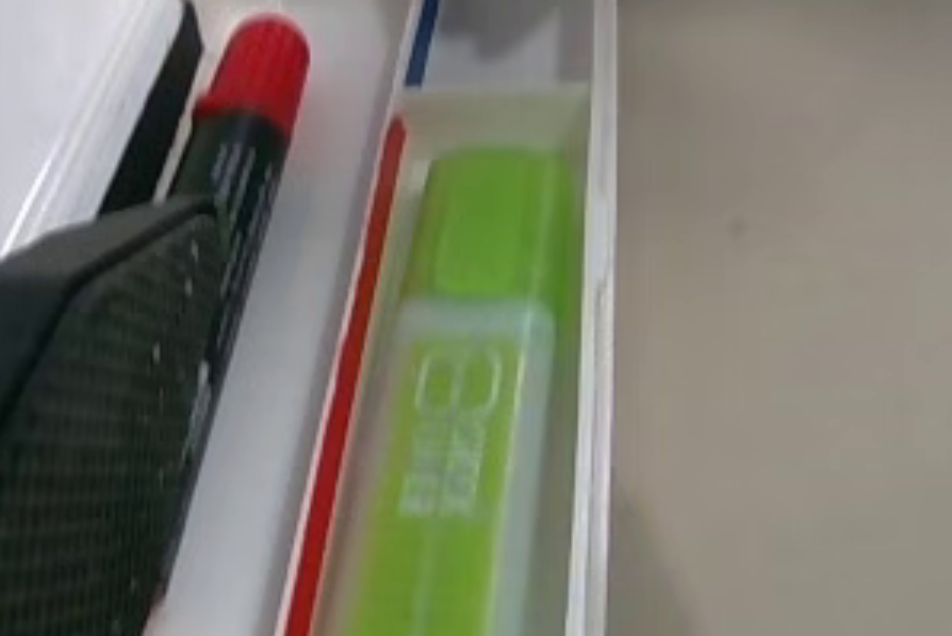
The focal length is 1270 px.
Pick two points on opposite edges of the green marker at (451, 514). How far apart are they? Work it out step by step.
Physical size: about 2.6 cm
Edges: (358, 501), (535, 526)
Apparent size = sqrt((535 - 358)^2 + (526 - 501)^2) = 179 px
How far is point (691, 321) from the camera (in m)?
0.213
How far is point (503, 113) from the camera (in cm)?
23.7
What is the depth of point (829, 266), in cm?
21.9
